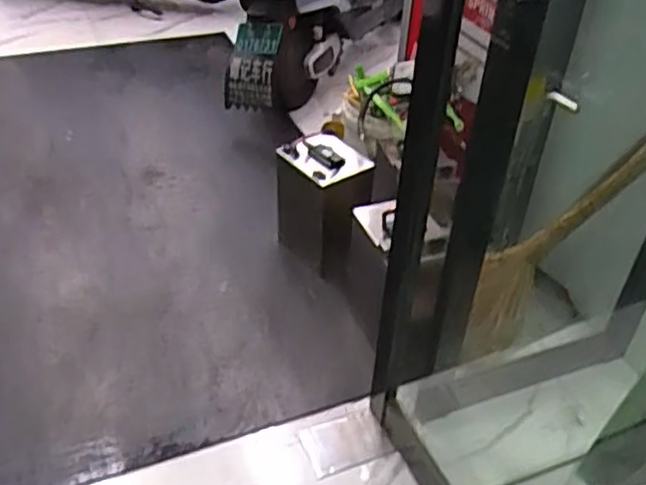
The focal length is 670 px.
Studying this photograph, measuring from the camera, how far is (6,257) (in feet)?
6.40

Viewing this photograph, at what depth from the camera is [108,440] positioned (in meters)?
1.49

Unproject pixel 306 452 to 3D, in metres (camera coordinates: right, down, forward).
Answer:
(-0.037, 0.475, 1.502)

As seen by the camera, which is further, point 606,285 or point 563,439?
point 606,285

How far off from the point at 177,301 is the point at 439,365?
714 mm

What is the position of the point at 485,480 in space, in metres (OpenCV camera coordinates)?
(0.362, 0.532, 1.486)

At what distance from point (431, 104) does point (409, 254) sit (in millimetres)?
373

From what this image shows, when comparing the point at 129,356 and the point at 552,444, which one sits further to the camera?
the point at 129,356

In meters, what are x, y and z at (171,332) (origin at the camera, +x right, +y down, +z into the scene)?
(-0.402, 0.237, 1.764)

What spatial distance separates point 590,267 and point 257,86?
1351 mm

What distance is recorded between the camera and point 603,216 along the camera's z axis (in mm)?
1668

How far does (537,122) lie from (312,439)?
0.96 m

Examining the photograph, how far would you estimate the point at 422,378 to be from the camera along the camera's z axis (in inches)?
64.89

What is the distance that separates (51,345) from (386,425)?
883 millimetres

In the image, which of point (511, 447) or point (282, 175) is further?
point (282, 175)

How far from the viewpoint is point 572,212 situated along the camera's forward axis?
4.965 ft

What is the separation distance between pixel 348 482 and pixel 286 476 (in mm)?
134

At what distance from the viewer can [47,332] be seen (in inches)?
69.13

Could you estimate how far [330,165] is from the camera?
6.027 ft

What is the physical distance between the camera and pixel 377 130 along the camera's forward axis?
77.99 inches

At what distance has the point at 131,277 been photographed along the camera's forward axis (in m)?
1.94
